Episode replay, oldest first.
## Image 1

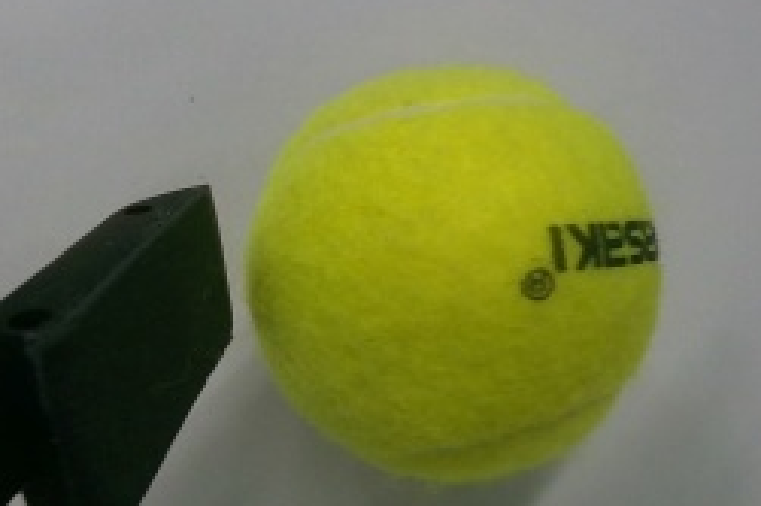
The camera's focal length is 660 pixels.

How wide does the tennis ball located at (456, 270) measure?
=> approximately 2.2 inches
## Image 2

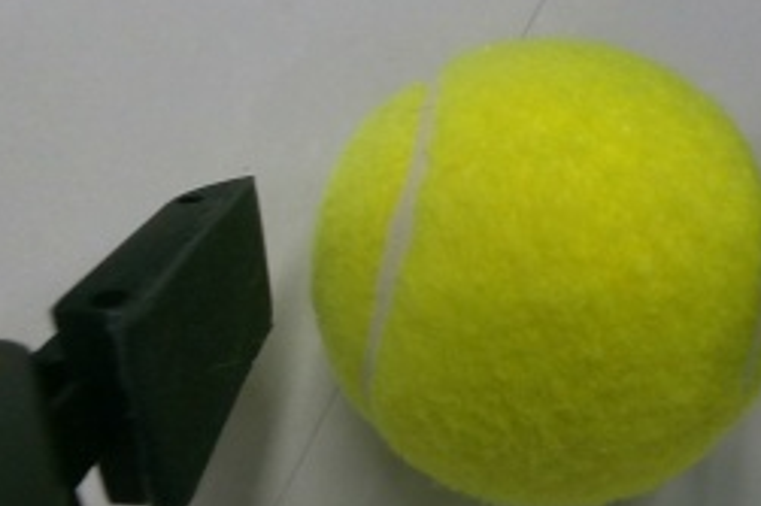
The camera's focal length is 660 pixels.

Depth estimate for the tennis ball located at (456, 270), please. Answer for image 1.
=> approximately 3.0 inches
